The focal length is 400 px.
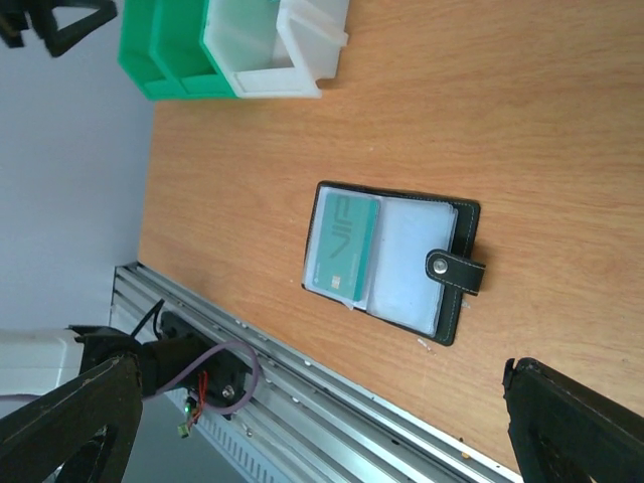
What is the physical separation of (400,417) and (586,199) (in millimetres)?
205

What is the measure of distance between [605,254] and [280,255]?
280mm

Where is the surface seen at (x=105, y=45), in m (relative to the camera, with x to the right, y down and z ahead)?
(-0.346, -0.311, 0.632)

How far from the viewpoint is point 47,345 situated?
0.373 metres

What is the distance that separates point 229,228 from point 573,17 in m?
0.377

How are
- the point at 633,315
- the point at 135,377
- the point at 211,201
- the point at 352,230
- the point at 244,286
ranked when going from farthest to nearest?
1. the point at 211,201
2. the point at 244,286
3. the point at 352,230
4. the point at 633,315
5. the point at 135,377

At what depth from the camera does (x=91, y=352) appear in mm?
397

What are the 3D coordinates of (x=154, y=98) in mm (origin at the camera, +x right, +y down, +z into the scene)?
(-237, -203, 567)

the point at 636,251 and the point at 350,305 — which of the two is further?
the point at 350,305

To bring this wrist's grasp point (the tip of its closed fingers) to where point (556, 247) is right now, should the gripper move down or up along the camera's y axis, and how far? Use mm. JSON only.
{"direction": "up", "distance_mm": 29}

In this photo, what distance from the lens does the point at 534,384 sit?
8.1 cm

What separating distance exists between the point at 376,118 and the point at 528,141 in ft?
0.411

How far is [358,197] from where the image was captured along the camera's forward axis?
0.332m

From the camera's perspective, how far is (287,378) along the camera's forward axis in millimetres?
405

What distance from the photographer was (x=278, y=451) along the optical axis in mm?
403

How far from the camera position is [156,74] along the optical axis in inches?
22.17

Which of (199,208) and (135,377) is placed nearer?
(135,377)

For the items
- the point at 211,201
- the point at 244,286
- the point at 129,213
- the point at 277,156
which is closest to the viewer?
the point at 277,156

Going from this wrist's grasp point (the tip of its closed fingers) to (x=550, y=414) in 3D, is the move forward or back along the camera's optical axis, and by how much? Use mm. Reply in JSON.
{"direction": "back", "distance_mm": 20}

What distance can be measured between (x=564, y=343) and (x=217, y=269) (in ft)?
1.244

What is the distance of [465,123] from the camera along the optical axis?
28.1 centimetres

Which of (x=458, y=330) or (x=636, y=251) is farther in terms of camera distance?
(x=458, y=330)

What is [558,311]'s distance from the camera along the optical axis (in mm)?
237

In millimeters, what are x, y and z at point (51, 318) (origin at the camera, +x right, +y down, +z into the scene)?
(-457, 136, 669)

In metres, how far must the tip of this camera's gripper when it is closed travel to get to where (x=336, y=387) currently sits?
0.285

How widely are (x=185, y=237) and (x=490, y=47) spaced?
1.431 ft

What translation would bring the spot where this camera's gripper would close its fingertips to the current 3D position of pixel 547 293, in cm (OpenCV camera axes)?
(14.0, 0.0, 14.6)
